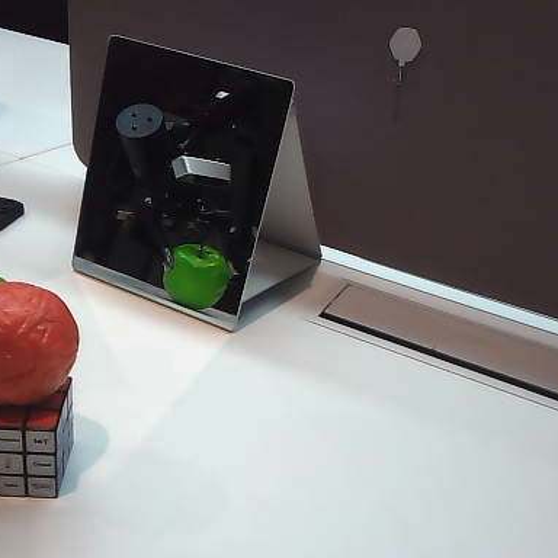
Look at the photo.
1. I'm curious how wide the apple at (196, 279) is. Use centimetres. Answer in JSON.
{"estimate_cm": 6}
